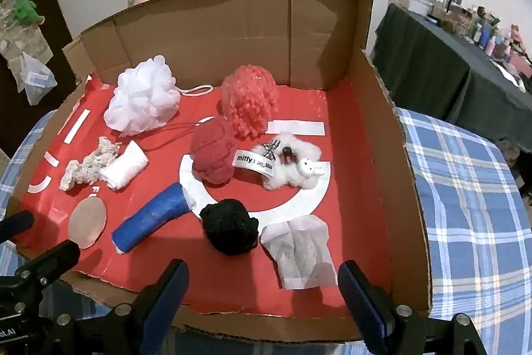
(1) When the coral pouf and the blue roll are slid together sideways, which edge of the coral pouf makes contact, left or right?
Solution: left
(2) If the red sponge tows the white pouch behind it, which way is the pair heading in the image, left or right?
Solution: left
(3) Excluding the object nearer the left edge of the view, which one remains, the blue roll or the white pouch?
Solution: the white pouch
